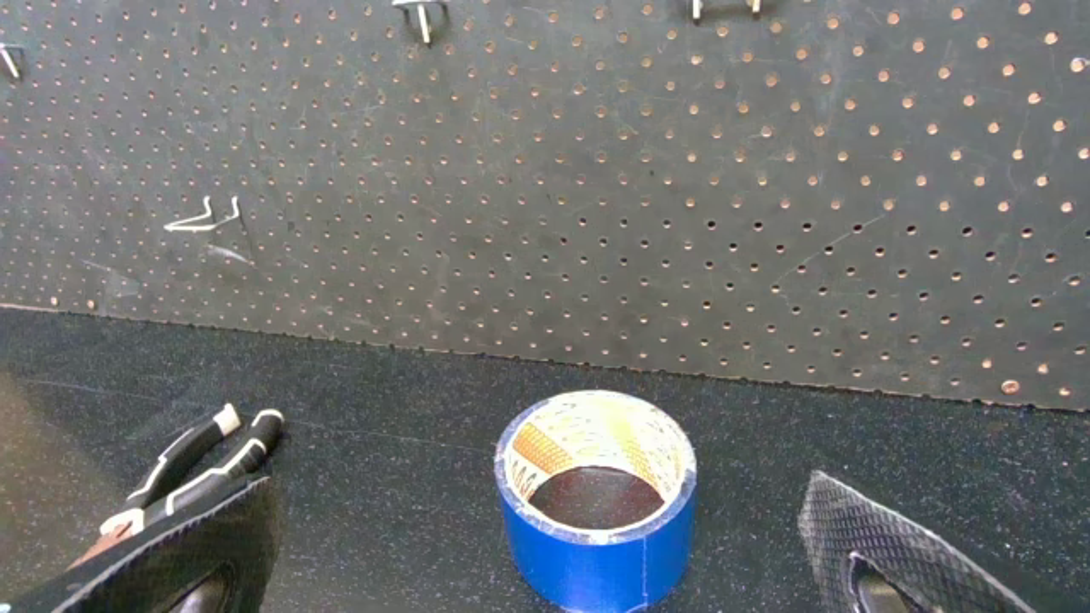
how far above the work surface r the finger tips Around 15.9 centimetres
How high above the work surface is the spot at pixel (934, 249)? Around 9.2 centimetres
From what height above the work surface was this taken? Around 23.6 centimetres
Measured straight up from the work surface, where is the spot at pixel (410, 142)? Around 15.3 centimetres
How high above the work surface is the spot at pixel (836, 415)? Around 0.0 centimetres
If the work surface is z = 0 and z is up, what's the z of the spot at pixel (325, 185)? Around 12.6 centimetres
